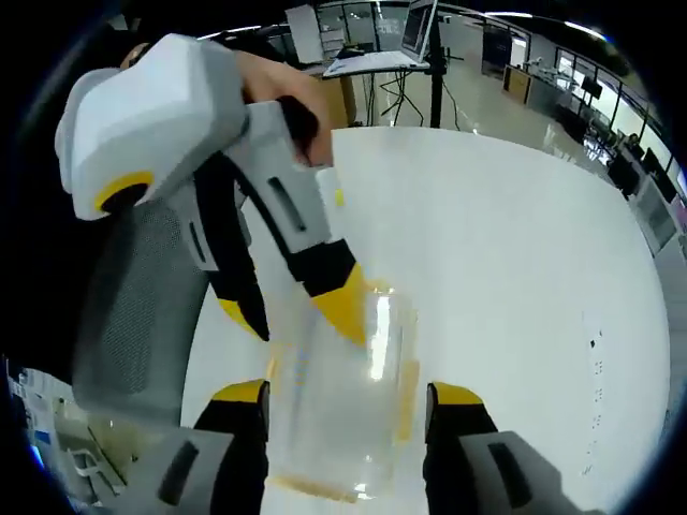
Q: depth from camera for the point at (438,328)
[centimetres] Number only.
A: 23.0
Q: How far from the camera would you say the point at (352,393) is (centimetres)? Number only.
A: 21.2
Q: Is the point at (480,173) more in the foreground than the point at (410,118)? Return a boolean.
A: true
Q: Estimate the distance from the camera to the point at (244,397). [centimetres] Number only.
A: 8.4
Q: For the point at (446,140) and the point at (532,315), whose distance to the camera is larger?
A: point at (446,140)
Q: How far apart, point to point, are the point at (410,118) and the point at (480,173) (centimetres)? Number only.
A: 206.6
